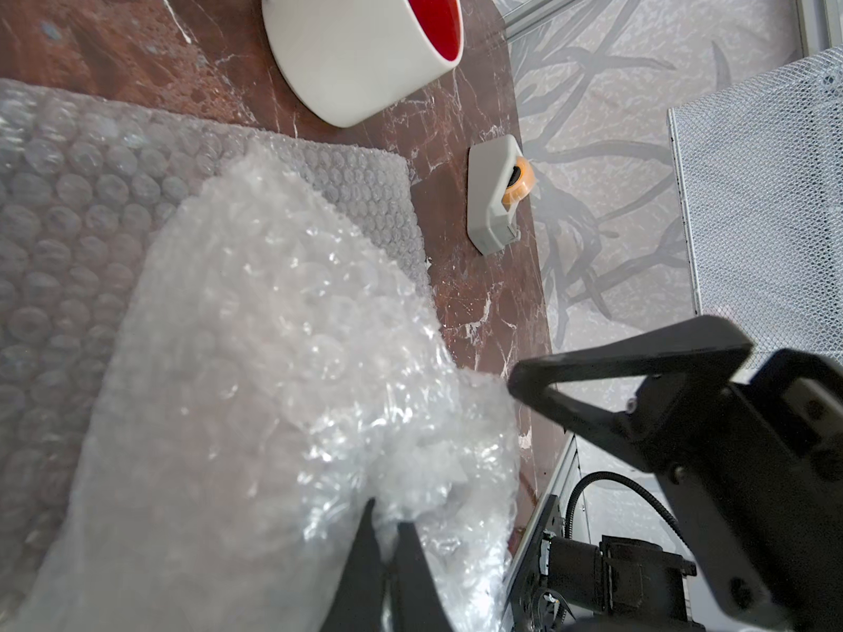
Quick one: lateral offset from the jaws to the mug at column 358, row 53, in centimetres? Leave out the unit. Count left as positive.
1.3

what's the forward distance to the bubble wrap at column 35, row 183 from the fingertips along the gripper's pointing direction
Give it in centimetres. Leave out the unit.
5.5

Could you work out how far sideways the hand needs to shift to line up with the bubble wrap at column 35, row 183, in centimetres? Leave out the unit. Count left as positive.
11.0

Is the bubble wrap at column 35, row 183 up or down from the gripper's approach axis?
up

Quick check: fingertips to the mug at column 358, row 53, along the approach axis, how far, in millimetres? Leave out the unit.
147

